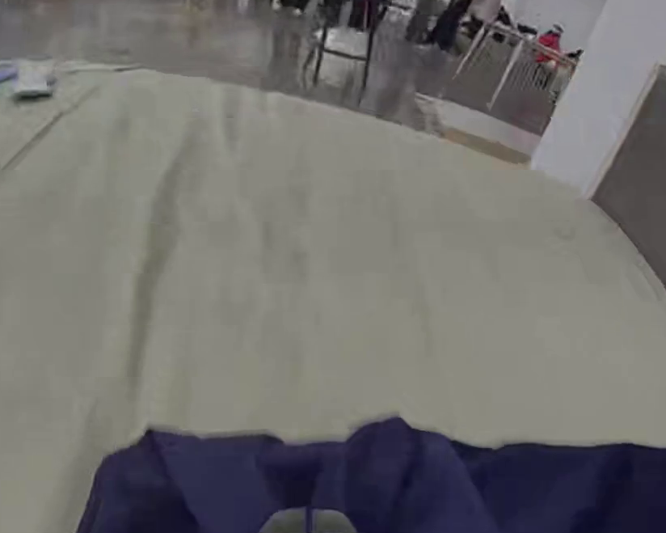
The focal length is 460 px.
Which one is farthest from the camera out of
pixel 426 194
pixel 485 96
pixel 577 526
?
pixel 485 96

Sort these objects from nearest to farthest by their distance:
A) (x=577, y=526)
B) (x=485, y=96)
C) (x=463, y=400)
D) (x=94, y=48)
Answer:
(x=577, y=526) → (x=463, y=400) → (x=94, y=48) → (x=485, y=96)

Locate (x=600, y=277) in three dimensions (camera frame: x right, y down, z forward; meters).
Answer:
(0.437, 0.007, 0.676)

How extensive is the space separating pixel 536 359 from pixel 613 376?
12.5cm

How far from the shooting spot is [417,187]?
703 mm

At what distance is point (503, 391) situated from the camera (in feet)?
1.312

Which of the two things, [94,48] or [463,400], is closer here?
[463,400]

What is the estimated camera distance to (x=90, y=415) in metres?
0.267

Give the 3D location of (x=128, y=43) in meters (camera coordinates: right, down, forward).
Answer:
(-1.448, -1.667, 2.906)

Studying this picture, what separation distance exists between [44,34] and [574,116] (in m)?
3.620

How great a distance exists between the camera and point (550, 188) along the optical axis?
0.945 meters

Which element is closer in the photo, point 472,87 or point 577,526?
point 577,526

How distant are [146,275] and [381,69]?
409.2 cm

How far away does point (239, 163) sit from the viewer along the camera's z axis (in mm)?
597

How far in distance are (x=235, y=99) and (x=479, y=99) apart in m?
4.057

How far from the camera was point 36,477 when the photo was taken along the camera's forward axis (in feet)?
0.726

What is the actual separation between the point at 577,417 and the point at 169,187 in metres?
0.508

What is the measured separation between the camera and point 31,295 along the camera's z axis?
1.077 ft

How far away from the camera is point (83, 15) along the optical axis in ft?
11.476

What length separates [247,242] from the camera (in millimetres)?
465

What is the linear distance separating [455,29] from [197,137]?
6.131 meters

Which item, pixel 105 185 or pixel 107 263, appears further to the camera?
pixel 105 185

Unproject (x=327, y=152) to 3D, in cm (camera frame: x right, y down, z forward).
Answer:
(-0.7, -17.9, 70.7)
